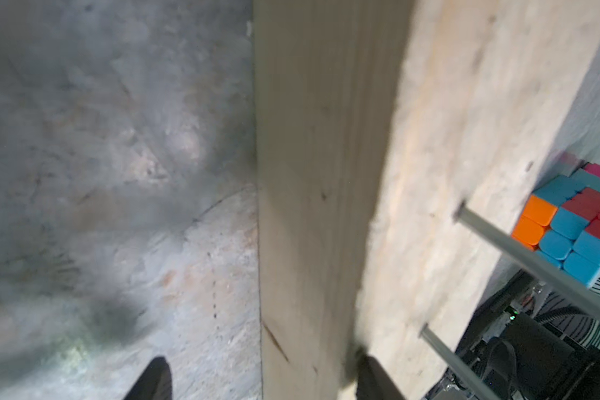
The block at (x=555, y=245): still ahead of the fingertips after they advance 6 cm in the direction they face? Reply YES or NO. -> YES
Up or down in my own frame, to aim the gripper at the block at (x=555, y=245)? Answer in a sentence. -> Shift down.
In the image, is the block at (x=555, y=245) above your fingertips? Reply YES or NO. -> YES.
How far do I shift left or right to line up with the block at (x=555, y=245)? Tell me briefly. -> Something like 21.4 cm to the right.
